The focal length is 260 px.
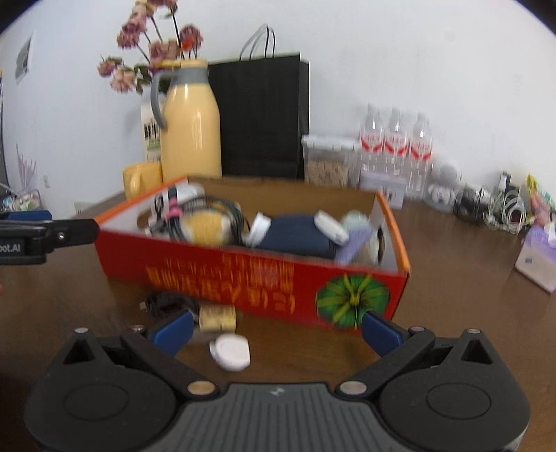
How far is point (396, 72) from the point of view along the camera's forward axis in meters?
0.485

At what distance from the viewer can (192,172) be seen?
0.513 meters

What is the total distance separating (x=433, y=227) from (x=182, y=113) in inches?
21.80

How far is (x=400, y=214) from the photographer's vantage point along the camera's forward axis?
1.630 ft

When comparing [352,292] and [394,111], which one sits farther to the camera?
[394,111]

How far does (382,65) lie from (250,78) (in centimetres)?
33.3

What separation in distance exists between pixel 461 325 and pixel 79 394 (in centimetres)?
30.4

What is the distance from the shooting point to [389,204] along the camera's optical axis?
0.530m

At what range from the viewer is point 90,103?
2.534 feet

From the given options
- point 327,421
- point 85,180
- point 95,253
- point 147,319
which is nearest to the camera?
point 327,421

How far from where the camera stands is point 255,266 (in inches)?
7.98

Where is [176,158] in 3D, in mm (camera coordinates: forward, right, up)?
(494, -218, 196)

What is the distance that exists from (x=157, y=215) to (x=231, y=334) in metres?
0.178

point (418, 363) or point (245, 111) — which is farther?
point (245, 111)

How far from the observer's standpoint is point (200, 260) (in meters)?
0.214

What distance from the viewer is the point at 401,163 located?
0.548 meters

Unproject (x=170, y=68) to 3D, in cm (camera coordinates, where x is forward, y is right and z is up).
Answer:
(41.5, -23.1, 38.9)

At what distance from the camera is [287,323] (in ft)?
0.745

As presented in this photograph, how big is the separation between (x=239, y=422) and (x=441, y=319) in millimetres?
260

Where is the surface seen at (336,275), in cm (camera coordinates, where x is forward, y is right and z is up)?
(18.8, 4.3, -1.8)

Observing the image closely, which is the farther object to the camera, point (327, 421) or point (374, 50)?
point (374, 50)

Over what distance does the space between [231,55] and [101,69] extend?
1.313 ft

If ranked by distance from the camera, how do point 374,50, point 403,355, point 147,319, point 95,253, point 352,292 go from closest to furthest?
point 403,355 < point 352,292 < point 147,319 < point 95,253 < point 374,50
